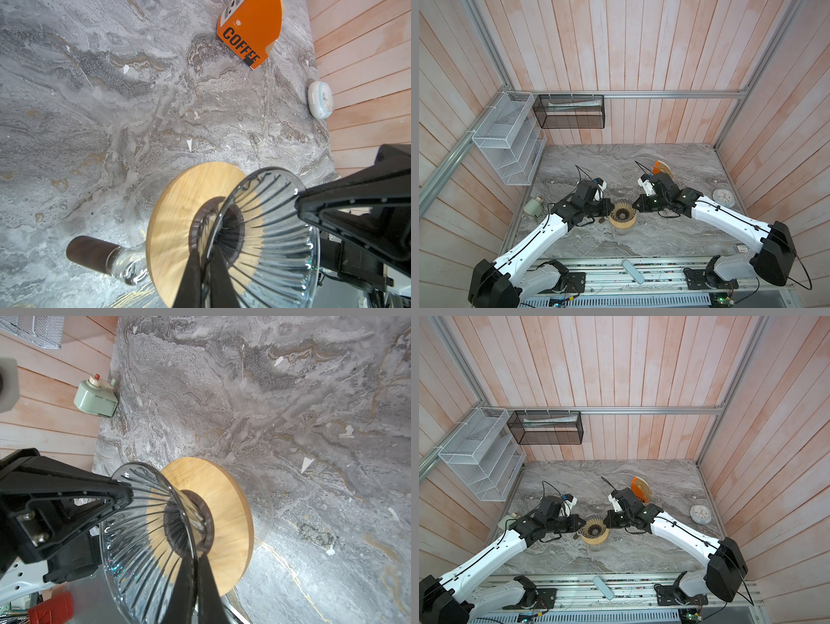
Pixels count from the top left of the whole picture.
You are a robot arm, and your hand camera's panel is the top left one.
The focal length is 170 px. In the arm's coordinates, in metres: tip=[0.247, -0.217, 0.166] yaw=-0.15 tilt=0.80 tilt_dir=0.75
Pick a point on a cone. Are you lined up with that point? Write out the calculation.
Cone: at (270, 240)
Where the gripper would land if lowered straight down: (172, 239)
Gap right in the image ≈ 0.078 m
Gap up in the image ≈ -0.008 m
Image right, in the arm's axes = (cos(yaw), sin(yaw)) = (cos(-0.15), sin(-0.15)) = (0.989, -0.149)
Image up, in the arm's axes = (-sin(yaw), cos(yaw)) = (0.149, 0.989)
Move = gap right · image right + gap up · image up = 0.078 · (0.989, -0.149) + (-0.008) · (0.149, 0.989) = (0.076, -0.020) m
Goal = tip + move = (0.247, -0.217) + (0.076, -0.020) = (0.323, -0.237) m
Length of the move = √(0.076² + (-0.020)²) = 0.079 m
Lined up (within 0.02 m)? 0.079 ≥ 0.02, so no
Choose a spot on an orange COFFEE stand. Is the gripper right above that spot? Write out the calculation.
Orange COFFEE stand: at (251, 32)
Where the gripper would land if lowered straight down: (172, 239)
Gap right in the image ≈ 0.173 m
Gap up in the image ≈ 0.289 m
Image right, in the arm's axes = (cos(yaw), sin(yaw)) = (cos(-0.15), sin(-0.15)) = (0.989, -0.149)
Image up, in the arm's axes = (-sin(yaw), cos(yaw)) = (0.149, 0.989)
Move = gap right · image right + gap up · image up = 0.173 · (0.989, -0.149) + 0.289 · (0.149, 0.989) = (0.214, 0.260) m
Goal = tip + move = (0.247, -0.217) + (0.214, 0.260) = (0.461, 0.043) m
Length of the move = √(0.214² + 0.260²) = 0.337 m
Lined up (within 0.02 m)? 0.337 ≥ 0.02, so no
